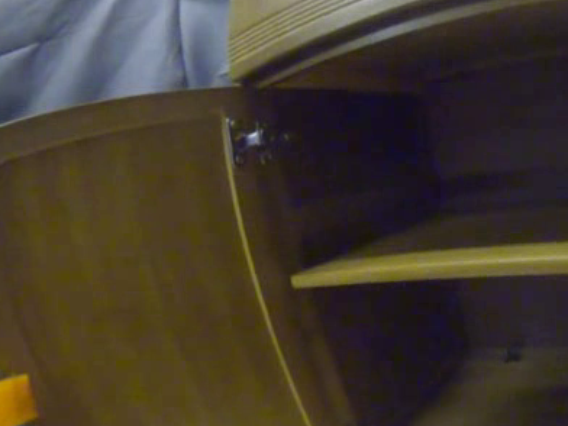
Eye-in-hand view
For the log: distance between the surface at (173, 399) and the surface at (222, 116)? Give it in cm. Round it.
That's roughly 25 cm.
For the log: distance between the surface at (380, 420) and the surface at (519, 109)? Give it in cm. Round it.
That's roughly 47 cm.
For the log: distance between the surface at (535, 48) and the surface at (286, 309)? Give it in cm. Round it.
That's roughly 40 cm.
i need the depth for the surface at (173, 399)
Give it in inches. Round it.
Its depth is about 12 in.
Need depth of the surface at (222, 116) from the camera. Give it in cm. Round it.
Maybe 39 cm.
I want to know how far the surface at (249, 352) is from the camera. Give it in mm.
Somewhere near 369 mm.
